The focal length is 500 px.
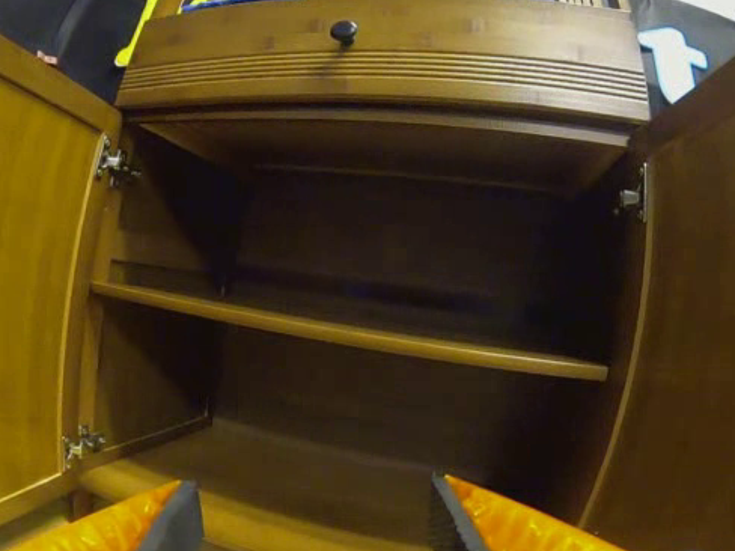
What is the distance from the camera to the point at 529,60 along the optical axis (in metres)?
0.385

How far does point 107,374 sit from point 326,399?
1.196ft

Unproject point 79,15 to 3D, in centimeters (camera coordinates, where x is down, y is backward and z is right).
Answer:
(-79.5, -93.5, -74.4)

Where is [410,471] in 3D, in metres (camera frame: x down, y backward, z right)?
(0.361, -0.723, 0.077)

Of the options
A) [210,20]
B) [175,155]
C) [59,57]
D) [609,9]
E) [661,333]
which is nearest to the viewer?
[661,333]

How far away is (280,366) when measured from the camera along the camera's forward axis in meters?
0.778

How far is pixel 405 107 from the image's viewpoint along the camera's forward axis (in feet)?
1.388

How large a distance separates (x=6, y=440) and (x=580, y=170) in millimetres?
691

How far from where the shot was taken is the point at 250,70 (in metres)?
0.441

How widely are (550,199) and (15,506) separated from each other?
33.49 inches

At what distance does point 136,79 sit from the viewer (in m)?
0.470

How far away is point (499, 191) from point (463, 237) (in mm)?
100

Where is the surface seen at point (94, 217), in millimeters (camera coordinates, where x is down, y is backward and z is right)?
(-72, -458, -295)

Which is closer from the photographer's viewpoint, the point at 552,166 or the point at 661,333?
the point at 661,333

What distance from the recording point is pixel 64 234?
0.418 metres

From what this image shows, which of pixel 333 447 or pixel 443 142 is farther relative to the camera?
pixel 333 447

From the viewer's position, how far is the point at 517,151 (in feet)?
1.554

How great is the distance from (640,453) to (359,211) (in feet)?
1.934

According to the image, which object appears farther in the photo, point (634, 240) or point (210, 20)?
point (210, 20)

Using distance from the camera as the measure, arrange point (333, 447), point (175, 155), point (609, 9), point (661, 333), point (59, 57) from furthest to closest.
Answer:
point (59, 57) > point (333, 447) > point (175, 155) > point (609, 9) > point (661, 333)

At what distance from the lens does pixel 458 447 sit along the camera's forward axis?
2.389 ft

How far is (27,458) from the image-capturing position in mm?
380

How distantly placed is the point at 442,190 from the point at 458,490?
66.2 cm
